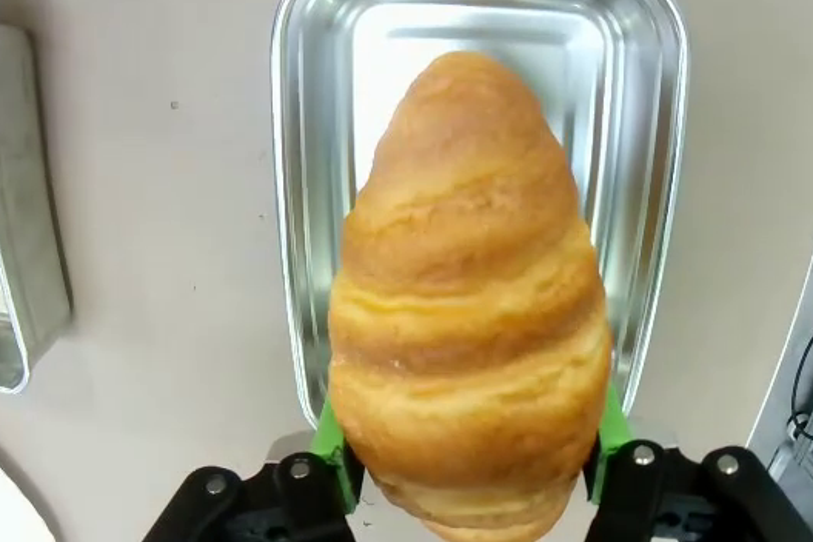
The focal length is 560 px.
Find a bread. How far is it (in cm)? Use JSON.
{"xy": [470, 333], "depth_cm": 10.4}
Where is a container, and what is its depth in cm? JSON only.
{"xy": [8, 301], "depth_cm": 19.0}
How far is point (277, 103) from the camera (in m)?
0.154
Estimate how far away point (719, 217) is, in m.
0.226
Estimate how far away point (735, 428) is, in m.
0.263
